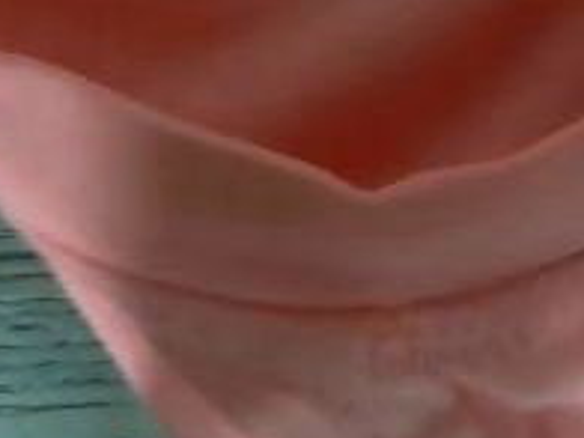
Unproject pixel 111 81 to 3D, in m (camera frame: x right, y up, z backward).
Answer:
(-0.015, 0.012, -0.090)

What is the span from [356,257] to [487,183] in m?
0.01

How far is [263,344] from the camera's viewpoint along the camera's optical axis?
0.298 feet

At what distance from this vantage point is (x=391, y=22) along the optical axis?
85 mm

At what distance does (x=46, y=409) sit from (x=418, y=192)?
53 mm

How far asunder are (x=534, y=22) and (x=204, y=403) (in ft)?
0.15

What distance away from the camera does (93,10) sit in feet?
0.29

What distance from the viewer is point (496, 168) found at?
0.263ft

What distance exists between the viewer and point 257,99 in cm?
8.9

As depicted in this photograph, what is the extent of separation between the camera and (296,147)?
0.292ft

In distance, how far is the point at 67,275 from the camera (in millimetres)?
89

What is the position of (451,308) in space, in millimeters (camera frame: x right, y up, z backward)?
(15, -8, -88)

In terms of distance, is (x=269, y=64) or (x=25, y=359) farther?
(x=25, y=359)

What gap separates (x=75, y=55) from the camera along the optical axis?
8.9cm

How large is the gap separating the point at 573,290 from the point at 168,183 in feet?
0.12

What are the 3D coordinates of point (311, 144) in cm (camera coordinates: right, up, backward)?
(0.2, 0.7, -8.9)

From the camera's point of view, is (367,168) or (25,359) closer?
(367,168)

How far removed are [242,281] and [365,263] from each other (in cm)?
1.1

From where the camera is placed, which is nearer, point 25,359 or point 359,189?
point 359,189

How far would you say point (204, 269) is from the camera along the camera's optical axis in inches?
3.36

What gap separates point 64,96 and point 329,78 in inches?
0.89
